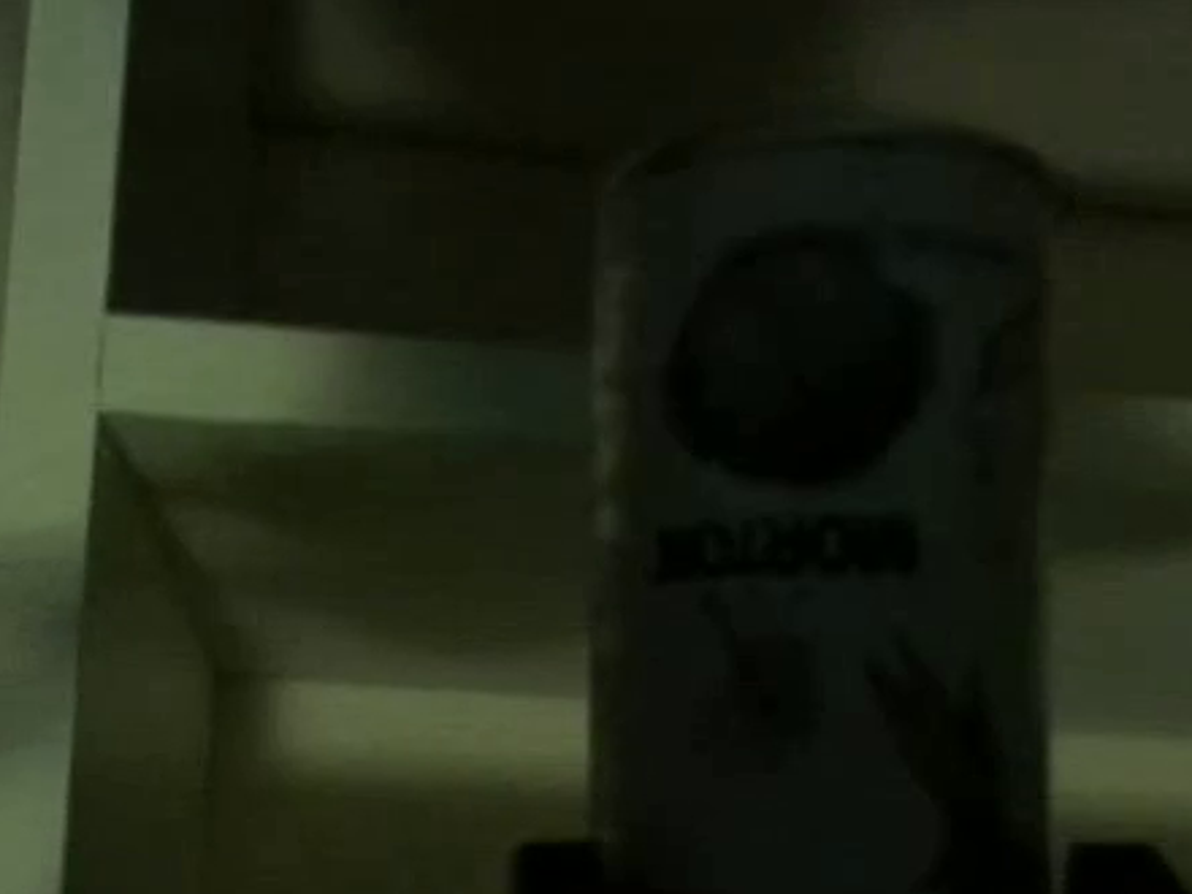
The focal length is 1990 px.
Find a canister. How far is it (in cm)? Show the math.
Location: (824, 689)
Edge pixels: (589, 685), (1044, 685)
Size in the image = 1044 - 589 = 455 px
Physical size ≈ 3.7 cm
Distance from the camera = focal length · physical size / size in the image = 1990 · 3.7 / 455 = 16.2 cm
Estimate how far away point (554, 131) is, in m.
0.653
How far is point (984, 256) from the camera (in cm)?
16.1
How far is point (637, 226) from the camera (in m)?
0.170
